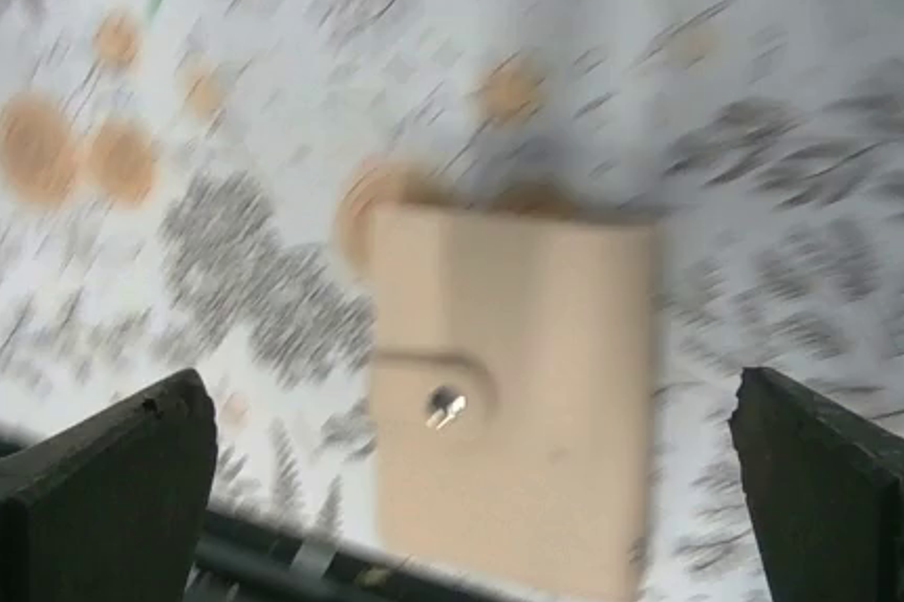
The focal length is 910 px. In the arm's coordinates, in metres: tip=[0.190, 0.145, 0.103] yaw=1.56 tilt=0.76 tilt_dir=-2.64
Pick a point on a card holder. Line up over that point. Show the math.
Card holder: pixel (510, 294)
Where the gripper would land: (631, 275)
Error right in the picture ≈ -0.032 m
Error up in the picture ≈ -0.006 m
Picture right, in the arm's axes = (cos(yaw), sin(yaw)) = (cos(1.56), sin(1.56)) = (0.011, 1.000)
Picture up, in the arm's axes = (-sin(yaw), cos(yaw)) = (-1.000, 0.011)
Move = error right × picture right + error up × picture up = -0.032 × (0.011, 1.000) + (-0.006) × (-1.000, 0.011) = (0.006, -0.032) m
New position = tip + move = (0.190, 0.145) + (0.006, -0.032) = (0.196, 0.113) m
Distance to move = √(0.006² + (-0.032)²) = 0.033 m
Lined up before the move (within 0.02 m)? 0.033 ≥ 0.02, so no
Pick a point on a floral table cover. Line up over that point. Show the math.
Floral table cover: pixel (34, 17)
Where the gripper would land: (631, 275)
Error right in the picture ≈ -0.211 m
Error up in the picture ≈ 0.070 m
Picture right, in the arm's axes = (cos(yaw), sin(yaw)) = (cos(1.56), sin(1.56)) = (0.011, 1.000)
Picture up, in the arm's axes = (-sin(yaw), cos(yaw)) = (-1.000, 0.011)
Move = error right × picture right + error up × picture up = -0.211 × (0.011, 1.000) + 0.070 × (-1.000, 0.011) = (-0.072, -0.210) m
New position = tip + move = (0.190, 0.145) + (-0.072, -0.210) = (0.118, -0.065) m
Distance to move = √((-0.072)² + (-0.210)²) = 0.222 m
Lined up before the move (within 0.02 m)? 0.222 ≥ 0.02, so no
